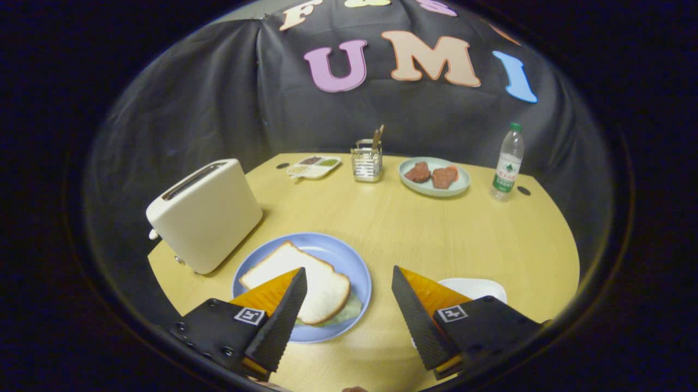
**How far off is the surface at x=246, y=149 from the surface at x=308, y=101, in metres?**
It's about 0.405 m.

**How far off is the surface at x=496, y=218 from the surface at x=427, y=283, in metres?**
It's about 0.342 m.

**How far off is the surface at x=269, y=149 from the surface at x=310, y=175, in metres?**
It's about 0.543 m.

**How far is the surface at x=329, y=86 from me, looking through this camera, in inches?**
Maybe 24.8 in.

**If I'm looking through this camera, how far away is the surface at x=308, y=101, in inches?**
I'd say 27.4 in.

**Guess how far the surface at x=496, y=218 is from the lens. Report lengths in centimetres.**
About 31.3 cm.

